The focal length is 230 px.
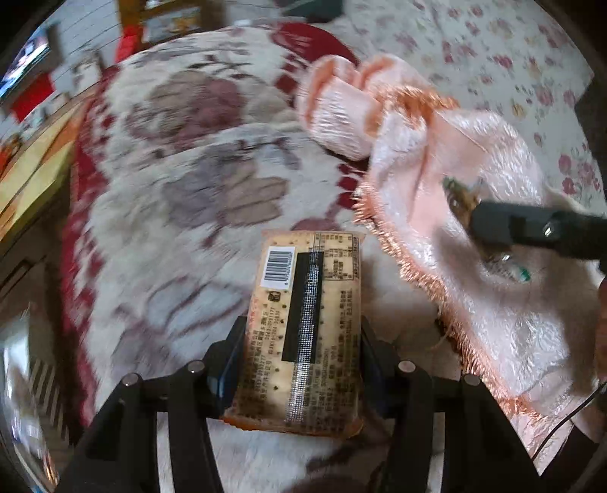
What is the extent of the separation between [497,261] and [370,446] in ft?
0.465

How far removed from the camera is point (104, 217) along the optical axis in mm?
190

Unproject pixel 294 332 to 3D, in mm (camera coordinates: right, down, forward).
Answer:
(-2, 32, 102)

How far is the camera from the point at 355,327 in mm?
103

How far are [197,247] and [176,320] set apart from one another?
63 mm

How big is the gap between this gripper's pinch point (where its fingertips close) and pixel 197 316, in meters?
0.078

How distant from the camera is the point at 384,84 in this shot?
6.89 inches

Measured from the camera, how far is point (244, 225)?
0.643ft

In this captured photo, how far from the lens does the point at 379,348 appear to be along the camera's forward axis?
3.50 inches

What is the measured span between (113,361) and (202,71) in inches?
14.32

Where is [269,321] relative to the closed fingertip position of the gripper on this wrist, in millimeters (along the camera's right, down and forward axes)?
(-14, -7, -25)

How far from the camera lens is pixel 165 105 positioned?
8.86 inches

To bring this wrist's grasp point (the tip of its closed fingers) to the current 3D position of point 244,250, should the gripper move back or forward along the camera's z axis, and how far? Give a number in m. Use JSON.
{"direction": "forward", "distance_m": 0.053}

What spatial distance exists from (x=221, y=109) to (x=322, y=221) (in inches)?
8.62

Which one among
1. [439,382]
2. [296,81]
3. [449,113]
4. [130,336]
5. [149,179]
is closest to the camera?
[439,382]

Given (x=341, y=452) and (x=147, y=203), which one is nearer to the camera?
(x=341, y=452)

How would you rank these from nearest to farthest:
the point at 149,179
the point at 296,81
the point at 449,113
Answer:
1. the point at 449,113
2. the point at 149,179
3. the point at 296,81

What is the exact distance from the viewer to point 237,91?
0.249m

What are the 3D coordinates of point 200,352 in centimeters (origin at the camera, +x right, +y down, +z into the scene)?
(-6.8, 6.3, 14.0)

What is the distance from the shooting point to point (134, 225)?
0.607 ft

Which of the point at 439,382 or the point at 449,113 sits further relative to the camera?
the point at 449,113

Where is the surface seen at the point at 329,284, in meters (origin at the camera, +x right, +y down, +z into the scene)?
(0.015, 0.012, 0.115)

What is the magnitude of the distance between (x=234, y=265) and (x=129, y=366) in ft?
0.397

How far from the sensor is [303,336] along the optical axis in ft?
0.333

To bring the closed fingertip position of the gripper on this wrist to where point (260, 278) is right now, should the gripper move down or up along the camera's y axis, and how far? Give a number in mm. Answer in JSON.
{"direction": "up", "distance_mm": 26}

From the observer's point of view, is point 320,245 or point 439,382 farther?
point 320,245
